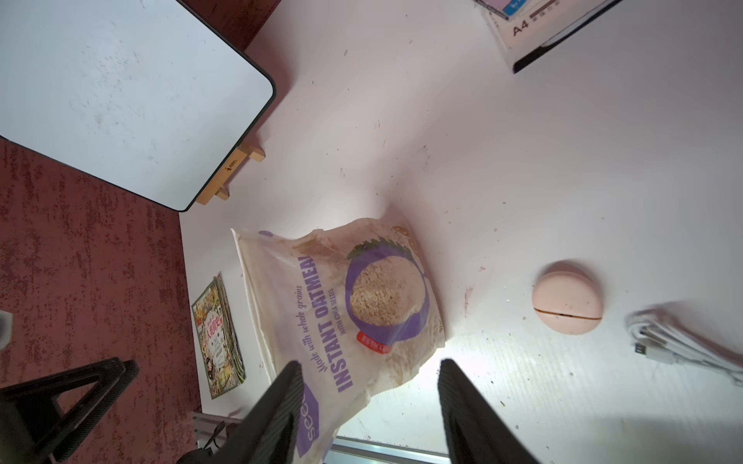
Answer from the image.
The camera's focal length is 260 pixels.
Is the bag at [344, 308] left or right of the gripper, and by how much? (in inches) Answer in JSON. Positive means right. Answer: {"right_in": -0.7}
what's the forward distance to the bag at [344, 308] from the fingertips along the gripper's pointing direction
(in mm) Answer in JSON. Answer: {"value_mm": 93}
